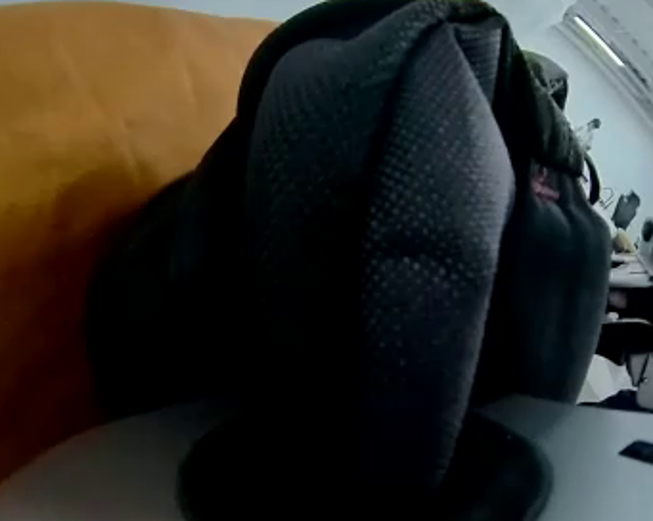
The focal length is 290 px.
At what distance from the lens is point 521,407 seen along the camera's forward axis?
2.72 inches

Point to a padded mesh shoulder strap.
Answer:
[391,253]

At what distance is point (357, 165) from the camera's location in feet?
0.194

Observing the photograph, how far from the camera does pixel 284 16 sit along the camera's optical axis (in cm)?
35.1

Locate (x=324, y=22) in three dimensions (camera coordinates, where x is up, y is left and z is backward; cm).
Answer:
(7.2, 0.2, -7.0)

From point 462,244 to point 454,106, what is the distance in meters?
0.031

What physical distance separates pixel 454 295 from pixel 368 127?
0.041 m

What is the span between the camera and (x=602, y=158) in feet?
12.307

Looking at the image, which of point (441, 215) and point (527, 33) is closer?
point (441, 215)

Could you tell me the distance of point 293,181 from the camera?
0.210ft

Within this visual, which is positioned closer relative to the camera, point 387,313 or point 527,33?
point 387,313

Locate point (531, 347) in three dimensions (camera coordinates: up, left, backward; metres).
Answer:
(-0.032, -0.068, -0.084)

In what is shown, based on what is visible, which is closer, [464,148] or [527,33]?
[464,148]

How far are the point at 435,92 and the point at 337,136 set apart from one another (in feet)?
0.078

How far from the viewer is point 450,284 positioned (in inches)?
2.31

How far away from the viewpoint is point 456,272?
0.059 meters

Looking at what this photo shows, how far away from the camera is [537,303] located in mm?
84
